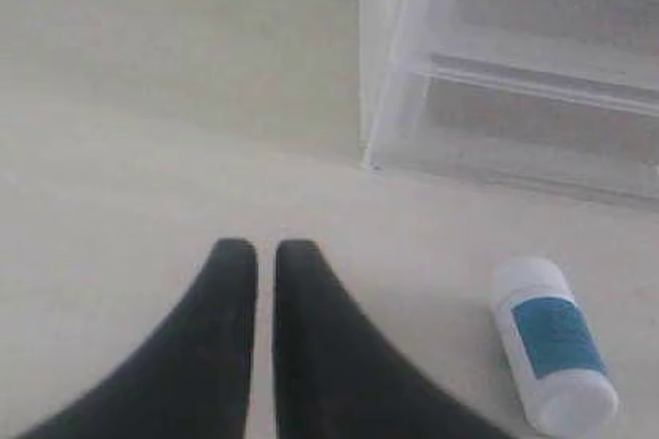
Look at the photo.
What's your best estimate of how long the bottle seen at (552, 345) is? Best guess, 0.079 m.
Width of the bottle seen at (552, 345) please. 0.037 m, roughly.
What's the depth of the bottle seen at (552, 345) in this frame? That's 0.326 m.
